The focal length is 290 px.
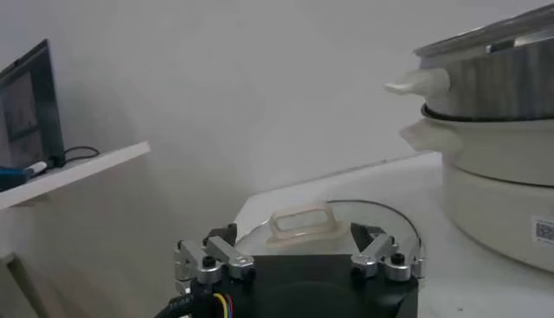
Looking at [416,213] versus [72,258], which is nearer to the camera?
[416,213]

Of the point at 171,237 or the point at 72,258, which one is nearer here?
the point at 171,237

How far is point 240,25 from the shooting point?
1.999ft

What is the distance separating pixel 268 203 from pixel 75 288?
32.53 inches

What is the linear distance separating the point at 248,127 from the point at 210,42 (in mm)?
205

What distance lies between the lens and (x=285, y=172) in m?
0.692

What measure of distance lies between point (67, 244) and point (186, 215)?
45.7 cm

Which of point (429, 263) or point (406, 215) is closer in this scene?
point (429, 263)

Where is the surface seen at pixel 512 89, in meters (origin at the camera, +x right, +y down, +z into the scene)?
(0.180, -0.056, 0.217)

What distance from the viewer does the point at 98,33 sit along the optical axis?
26.62 inches

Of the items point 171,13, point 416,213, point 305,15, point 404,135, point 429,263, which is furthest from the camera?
point 171,13

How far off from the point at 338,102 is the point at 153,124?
1.512ft

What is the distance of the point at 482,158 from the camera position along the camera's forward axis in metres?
0.264

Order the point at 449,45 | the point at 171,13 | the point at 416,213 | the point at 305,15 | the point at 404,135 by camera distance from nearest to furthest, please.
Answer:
the point at 449,45, the point at 404,135, the point at 416,213, the point at 305,15, the point at 171,13

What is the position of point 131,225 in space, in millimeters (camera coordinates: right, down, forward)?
(-436, 186, 829)

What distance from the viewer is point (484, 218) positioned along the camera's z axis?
0.284 metres

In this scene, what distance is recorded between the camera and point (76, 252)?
2.974 ft

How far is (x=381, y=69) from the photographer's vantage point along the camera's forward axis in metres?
0.586

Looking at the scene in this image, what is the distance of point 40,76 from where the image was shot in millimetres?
618

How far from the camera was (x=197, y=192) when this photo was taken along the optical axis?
0.753m

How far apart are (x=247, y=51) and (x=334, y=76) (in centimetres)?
19.9

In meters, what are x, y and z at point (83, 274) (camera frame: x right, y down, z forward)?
(-0.649, 0.373, 0.931)

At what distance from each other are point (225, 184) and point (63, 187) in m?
0.515
